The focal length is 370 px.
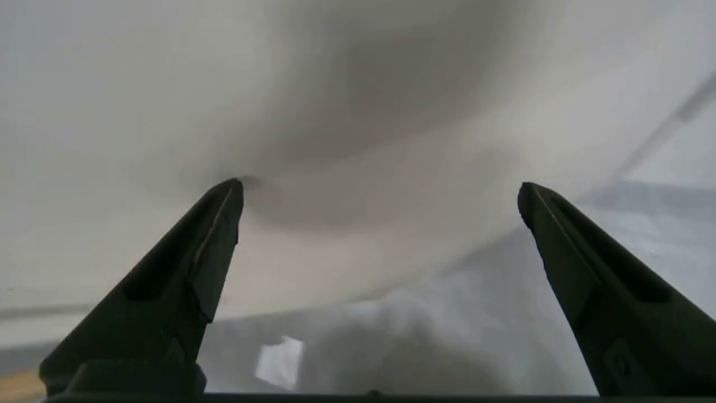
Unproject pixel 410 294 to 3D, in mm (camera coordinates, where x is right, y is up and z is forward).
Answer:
(105, -180, 706)

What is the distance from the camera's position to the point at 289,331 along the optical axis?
2.631ft

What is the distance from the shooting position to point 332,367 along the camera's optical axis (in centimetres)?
74.1

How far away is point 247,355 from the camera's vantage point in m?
0.84

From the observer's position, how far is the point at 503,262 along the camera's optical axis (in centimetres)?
64.9

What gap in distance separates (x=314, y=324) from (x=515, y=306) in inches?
15.76

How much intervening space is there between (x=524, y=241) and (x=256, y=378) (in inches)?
24.98

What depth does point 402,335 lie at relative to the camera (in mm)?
696

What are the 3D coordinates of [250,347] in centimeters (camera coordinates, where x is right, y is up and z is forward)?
(-24.3, -33.6, 84.0)

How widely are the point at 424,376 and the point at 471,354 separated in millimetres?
95

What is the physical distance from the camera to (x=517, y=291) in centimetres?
63.2

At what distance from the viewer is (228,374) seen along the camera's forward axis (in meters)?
0.85

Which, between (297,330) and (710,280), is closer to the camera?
(710,280)

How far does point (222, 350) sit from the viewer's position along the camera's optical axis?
2.867ft

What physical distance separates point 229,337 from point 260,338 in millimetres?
91

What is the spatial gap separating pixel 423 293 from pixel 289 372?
340 millimetres

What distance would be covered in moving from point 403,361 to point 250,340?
1.219 feet

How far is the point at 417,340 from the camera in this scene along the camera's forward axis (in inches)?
26.85

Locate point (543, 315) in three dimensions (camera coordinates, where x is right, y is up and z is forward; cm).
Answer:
(31.3, -18.9, 60.7)
